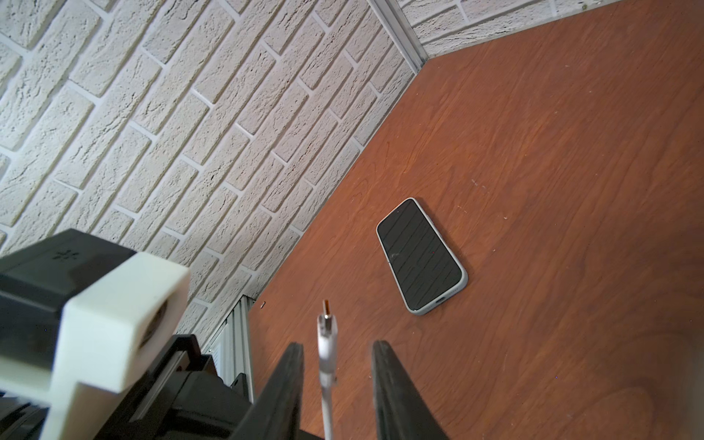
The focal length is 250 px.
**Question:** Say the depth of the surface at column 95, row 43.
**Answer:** about 16 inches

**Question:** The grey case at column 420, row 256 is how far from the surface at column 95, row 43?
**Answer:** about 24 inches

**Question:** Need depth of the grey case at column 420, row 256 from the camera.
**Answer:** about 12 inches

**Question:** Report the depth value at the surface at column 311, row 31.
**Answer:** about 21 inches

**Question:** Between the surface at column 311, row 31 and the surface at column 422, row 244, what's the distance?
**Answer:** about 19 inches

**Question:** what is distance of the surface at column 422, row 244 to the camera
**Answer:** about 12 inches

